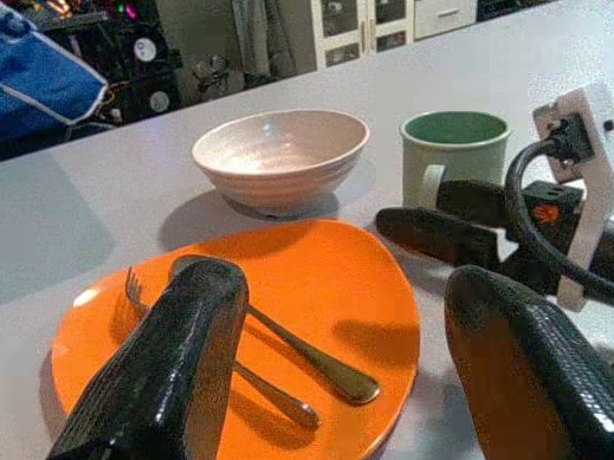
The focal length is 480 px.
Please compute the straight-line distance between pixel (127, 64) and pixel (566, 187). Give it in meters. Format: JSON
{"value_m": 0.958}
Less than 0.33 m from the camera: is that where pixel (88, 91) is? Format: JSON
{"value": false}
Depth reading at pixel (566, 187)? Give it in meters. Format: JSON
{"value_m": 0.255}
what is distance of pixel (127, 64) to the camera
Give it in meters. Format: JSON
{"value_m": 1.000}
Figure out whether pixel (524, 267) or pixel (258, 159) is nearer the camera. Format: JSON
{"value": "pixel (524, 267)"}
